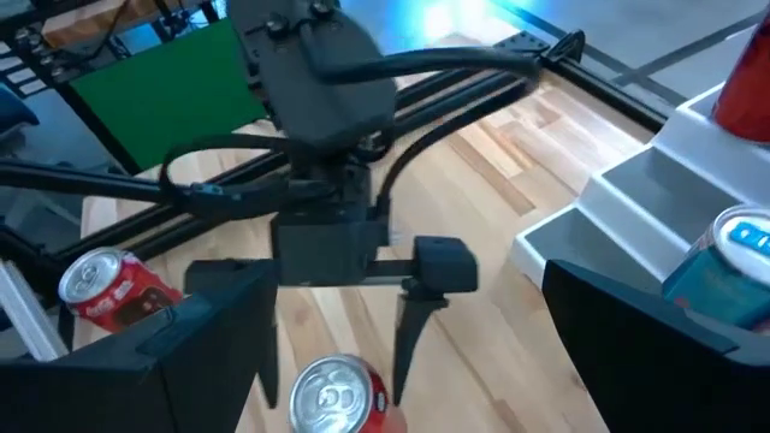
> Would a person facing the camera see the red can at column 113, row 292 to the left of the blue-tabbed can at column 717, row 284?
No
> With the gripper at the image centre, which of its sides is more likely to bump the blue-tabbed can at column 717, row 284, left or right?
Right
